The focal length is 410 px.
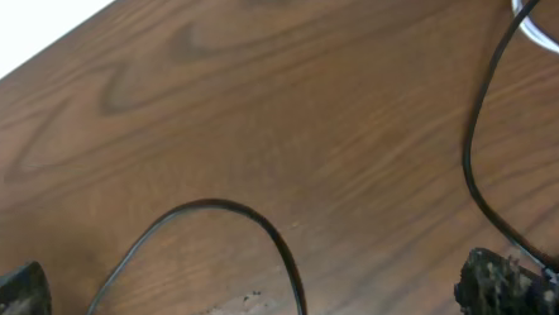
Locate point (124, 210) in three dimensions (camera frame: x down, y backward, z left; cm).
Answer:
(4.9, -36.5, 14.2)

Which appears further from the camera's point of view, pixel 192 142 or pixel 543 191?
pixel 192 142

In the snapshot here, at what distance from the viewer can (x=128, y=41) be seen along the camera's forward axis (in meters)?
0.37

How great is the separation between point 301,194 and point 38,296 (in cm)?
24.2

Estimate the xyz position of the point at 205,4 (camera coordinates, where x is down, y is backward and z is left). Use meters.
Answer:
(-0.134, -0.351, 0.065)

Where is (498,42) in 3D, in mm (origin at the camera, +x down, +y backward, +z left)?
(-78, -287, -147)

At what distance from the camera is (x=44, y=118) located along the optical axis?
39.8 cm

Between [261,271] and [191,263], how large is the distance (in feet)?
0.20

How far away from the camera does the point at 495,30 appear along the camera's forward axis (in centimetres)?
28.8

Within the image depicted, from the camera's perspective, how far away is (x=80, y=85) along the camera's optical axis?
386mm

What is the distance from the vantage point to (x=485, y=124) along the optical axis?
0.29m

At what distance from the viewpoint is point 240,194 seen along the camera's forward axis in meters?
0.33

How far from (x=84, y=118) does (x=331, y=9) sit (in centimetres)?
25.1

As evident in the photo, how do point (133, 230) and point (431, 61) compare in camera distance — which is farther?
point (133, 230)

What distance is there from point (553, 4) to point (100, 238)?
15.65 inches

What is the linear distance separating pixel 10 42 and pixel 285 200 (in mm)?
306

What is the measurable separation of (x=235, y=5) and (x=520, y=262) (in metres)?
0.28

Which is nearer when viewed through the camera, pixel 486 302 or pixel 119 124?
pixel 486 302

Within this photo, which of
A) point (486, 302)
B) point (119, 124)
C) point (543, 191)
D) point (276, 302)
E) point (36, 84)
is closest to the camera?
point (486, 302)

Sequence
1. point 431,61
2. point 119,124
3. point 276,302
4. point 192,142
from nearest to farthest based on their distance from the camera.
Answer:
1. point 431,61
2. point 276,302
3. point 192,142
4. point 119,124

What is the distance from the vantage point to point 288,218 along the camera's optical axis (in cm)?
32.2

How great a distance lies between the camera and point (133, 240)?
0.36 meters

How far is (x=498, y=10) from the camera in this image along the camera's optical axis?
0.944ft
